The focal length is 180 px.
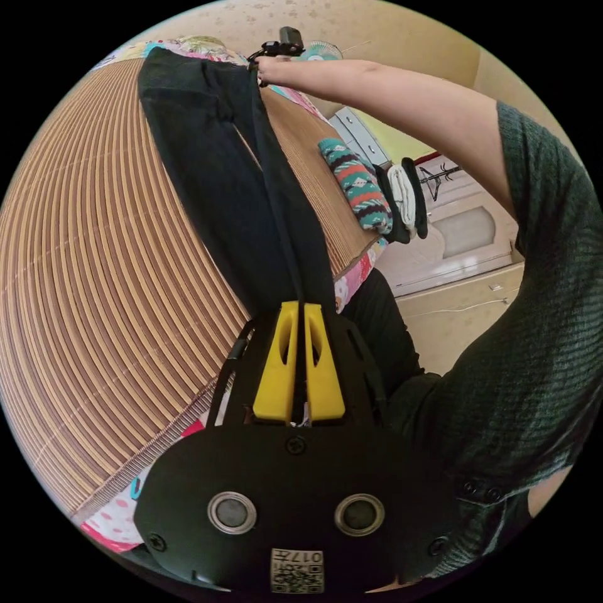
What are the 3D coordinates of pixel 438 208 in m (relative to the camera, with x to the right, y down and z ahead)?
(1.835, -1.350, 1.797)

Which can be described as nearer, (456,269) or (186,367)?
(186,367)

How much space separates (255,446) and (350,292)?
0.384 m

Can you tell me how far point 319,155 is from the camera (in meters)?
0.522

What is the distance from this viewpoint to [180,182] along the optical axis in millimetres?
136

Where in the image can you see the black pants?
[213,169]

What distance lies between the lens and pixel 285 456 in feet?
0.140

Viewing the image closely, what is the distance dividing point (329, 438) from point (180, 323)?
134mm

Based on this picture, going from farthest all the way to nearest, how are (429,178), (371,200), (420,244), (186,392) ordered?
(420,244), (429,178), (371,200), (186,392)

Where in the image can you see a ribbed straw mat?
(94, 264)

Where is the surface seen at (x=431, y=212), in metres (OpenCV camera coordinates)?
(1.760, -1.307, 1.869)

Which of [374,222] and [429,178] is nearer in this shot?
[374,222]

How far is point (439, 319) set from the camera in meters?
1.234

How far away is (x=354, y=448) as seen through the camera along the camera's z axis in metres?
0.045

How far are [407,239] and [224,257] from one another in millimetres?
1061

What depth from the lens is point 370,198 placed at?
54.3 centimetres

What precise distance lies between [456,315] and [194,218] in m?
1.675

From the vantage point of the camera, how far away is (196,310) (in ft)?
0.445

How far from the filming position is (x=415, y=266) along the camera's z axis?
94.16 inches
